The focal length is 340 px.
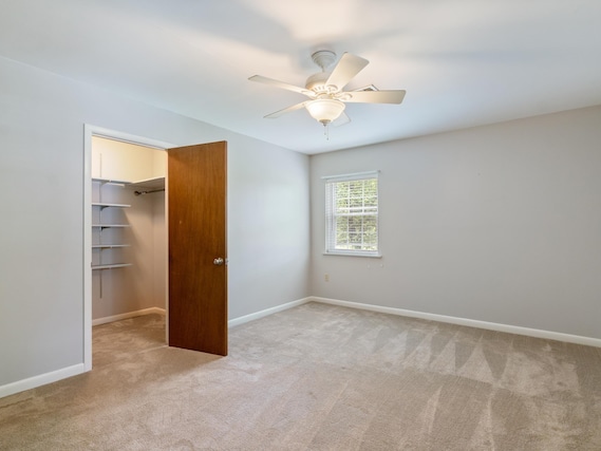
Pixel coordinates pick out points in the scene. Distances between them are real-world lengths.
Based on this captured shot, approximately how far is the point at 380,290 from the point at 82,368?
352 cm

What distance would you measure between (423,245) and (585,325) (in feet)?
6.06

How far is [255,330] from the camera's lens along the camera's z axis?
4.05 meters

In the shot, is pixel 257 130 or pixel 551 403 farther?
pixel 257 130

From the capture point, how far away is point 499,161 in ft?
12.6

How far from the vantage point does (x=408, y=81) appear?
2767 millimetres

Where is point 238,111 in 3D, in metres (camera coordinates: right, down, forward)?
(-0.64, -1.18, 3.54)

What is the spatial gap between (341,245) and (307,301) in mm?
1060

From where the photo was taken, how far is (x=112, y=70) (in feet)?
8.78

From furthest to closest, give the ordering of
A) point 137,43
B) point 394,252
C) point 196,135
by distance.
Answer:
point 394,252, point 196,135, point 137,43

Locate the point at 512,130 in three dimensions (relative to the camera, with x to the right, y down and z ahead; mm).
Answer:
(2400, -1072, 3737)

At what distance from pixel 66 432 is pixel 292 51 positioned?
276 centimetres

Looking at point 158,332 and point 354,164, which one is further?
point 354,164

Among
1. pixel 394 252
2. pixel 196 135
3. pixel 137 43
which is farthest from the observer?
pixel 394 252

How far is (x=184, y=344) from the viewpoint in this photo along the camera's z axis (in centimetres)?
349

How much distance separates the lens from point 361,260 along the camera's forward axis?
16.4 ft

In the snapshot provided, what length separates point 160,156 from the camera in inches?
193

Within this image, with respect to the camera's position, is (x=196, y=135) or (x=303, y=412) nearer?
(x=303, y=412)

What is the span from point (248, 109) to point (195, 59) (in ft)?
3.34

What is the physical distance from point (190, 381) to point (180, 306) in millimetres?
1012

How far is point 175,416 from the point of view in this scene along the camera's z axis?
2.21 metres

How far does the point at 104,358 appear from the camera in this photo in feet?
10.5

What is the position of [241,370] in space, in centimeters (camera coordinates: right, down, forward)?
(-50, 123, 291)
